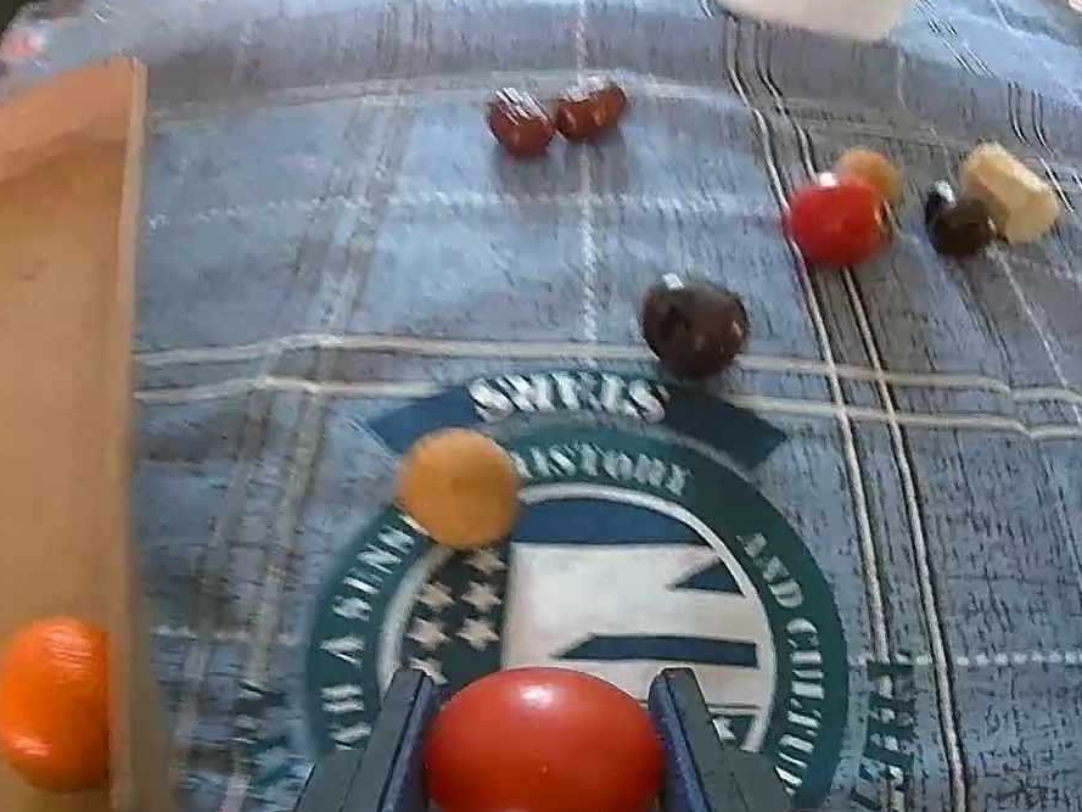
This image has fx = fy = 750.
Q1. To drop the orange @ <54, 718> out of the shot soonest, which way should the camera pan, left or right?
Options: right | left
A1. right

Q2. Counting objects from the left edge of the photo, would the orange @ <54, 718> be counted before the tan fruit @ <457, 486>?
Options: yes | no
A2. yes

Q3. If this image were a map with north pointing down, which of the red tomato @ <542, 770> or the tan fruit @ <457, 486> would lie further north?
Options: the red tomato | the tan fruit
A3. the red tomato

Q4. Moving the red tomato @ <542, 770> and the dark fruit @ <694, 325> only sideways so that one eclipses the other as seen from the camera, which gets eclipsed, the dark fruit @ <694, 325> or the red tomato @ <542, 770>?
Options: the dark fruit | the red tomato
A4. the dark fruit

Q5. Suppose the dark fruit @ <694, 325> is dragged straight away from the tan fruit @ <457, 486>. Which way does it move in the camera's view, right or left?
Options: right | left
A5. right

Q6. If a waterline drawn on the image rose steadily from its bottom edge, which of the dark fruit @ <694, 325> or the red tomato @ <542, 770> would it reach last?
Options: the dark fruit | the red tomato
A6. the dark fruit

